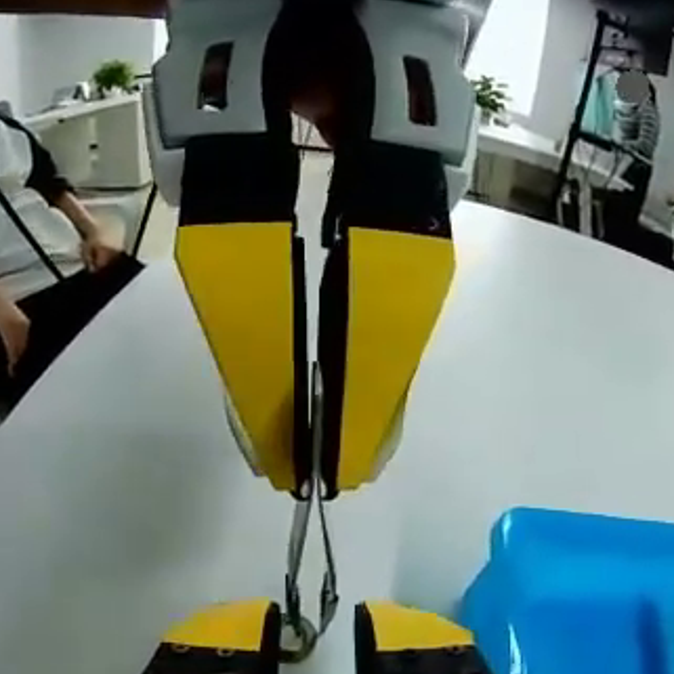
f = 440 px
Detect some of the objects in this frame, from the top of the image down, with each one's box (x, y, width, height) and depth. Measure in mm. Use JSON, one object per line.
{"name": "green potted plant", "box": [92, 61, 44, 38], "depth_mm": 2455}
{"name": "green potted plant", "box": [472, 76, 36, 46], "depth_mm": 2238}
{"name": "white cabinet", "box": [88, 94, 63, 95], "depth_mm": 2588}
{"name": "white cabinet", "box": [36, 113, 58, 74], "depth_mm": 2485}

